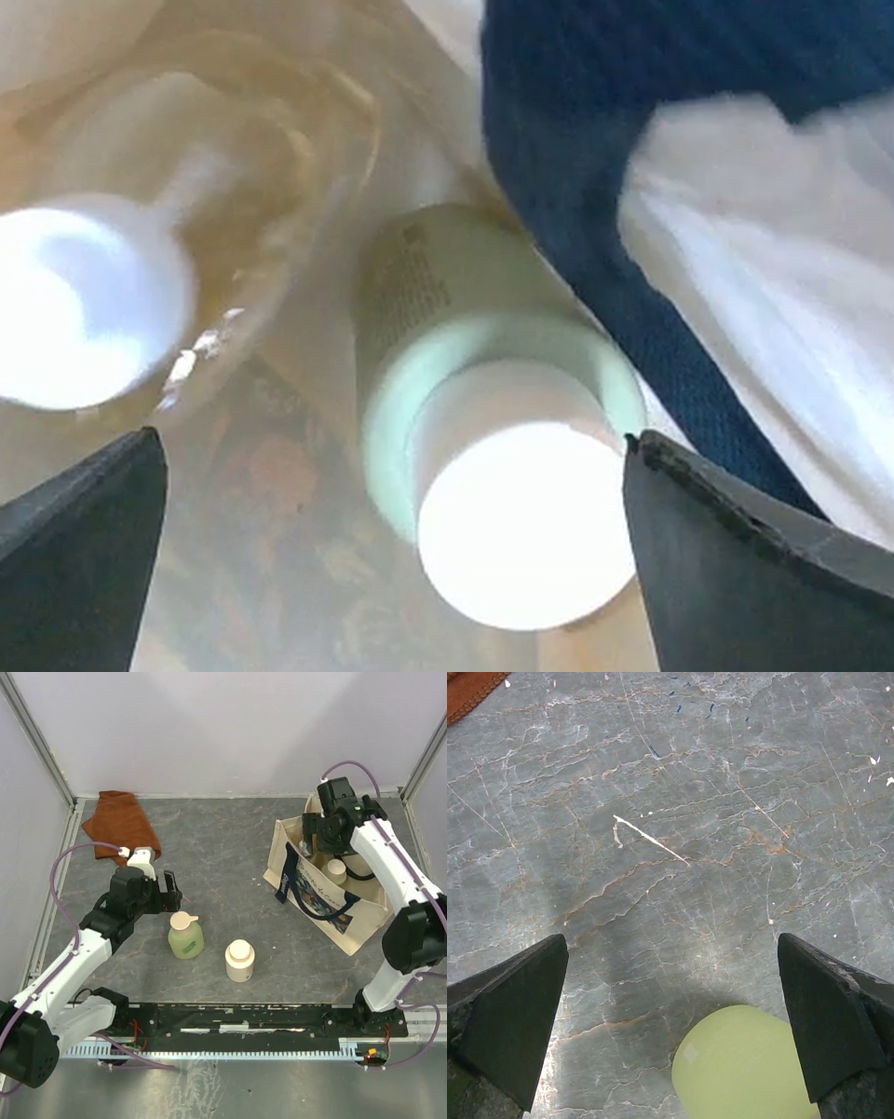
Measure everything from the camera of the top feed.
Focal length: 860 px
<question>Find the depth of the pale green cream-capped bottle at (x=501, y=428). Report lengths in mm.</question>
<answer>164 mm</answer>
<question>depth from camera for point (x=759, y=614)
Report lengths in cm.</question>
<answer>9.5 cm</answer>
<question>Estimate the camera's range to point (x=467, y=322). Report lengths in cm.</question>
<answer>19.5 cm</answer>
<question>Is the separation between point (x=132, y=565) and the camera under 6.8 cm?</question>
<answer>no</answer>
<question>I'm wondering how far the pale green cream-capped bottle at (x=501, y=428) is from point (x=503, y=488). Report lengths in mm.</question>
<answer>12 mm</answer>
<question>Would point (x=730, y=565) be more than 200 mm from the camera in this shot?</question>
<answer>no</answer>
